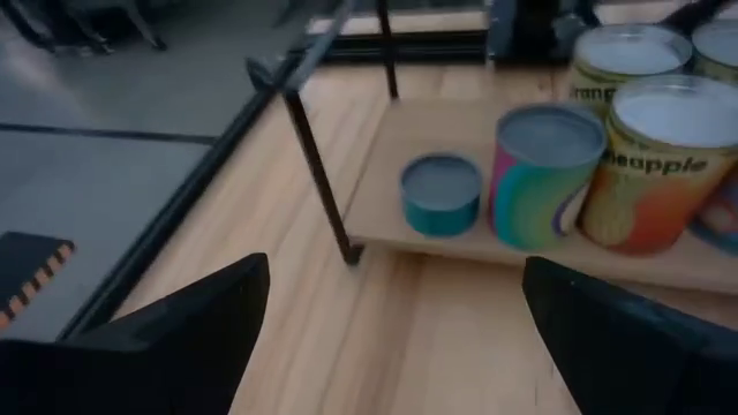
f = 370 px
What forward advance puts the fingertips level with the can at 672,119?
about 10.6 cm
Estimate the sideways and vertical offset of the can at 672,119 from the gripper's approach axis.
right: 15.1 cm, then up: 3.4 cm
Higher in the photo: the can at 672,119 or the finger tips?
the can at 672,119
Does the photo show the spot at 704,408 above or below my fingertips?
below
